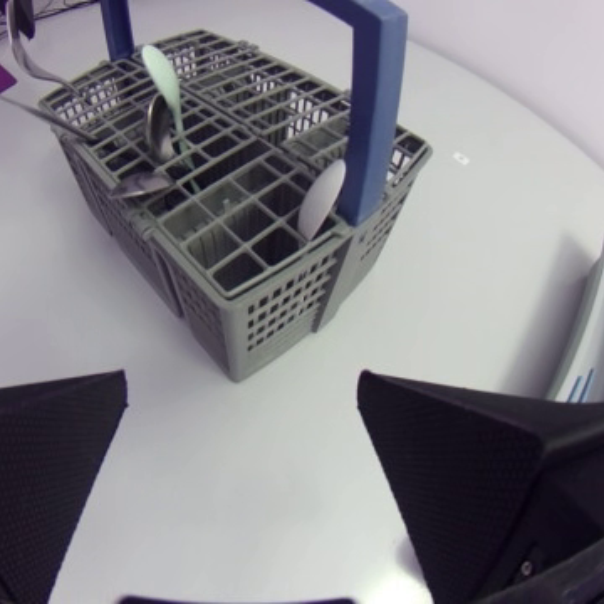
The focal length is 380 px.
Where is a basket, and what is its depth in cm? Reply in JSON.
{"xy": [255, 284], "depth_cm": 14.6}
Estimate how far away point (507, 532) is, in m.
0.039
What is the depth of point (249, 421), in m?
0.229
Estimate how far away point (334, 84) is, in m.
0.427
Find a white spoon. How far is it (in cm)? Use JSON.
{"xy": [322, 193], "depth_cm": 13.7}
